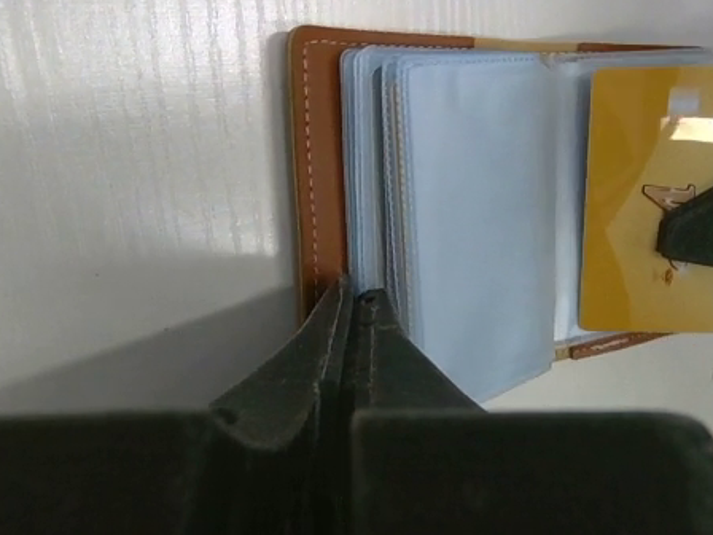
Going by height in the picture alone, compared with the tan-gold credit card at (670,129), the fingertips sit lower.
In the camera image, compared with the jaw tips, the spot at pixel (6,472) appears lower.
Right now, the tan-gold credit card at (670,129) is 0.108 m from the gripper tips.
